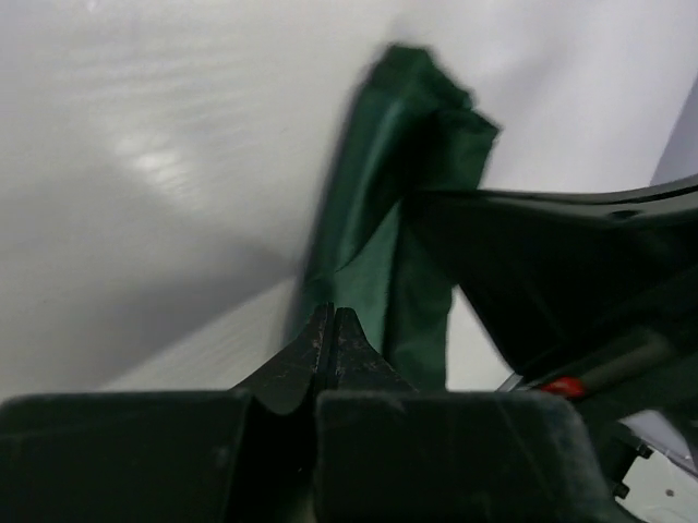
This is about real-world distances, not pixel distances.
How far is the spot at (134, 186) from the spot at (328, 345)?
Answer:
The distance is about 6.4 cm.
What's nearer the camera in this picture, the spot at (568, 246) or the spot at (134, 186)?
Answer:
Should be the spot at (134, 186).
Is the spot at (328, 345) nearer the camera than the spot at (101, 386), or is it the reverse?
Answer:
Pretty sure it's the spot at (328, 345).
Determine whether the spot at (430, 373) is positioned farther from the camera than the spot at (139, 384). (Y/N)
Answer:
Y
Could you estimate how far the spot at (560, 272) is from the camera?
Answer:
About 14.3 cm from the camera.
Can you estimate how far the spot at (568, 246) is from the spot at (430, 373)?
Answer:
About 10.7 cm, straight-line.
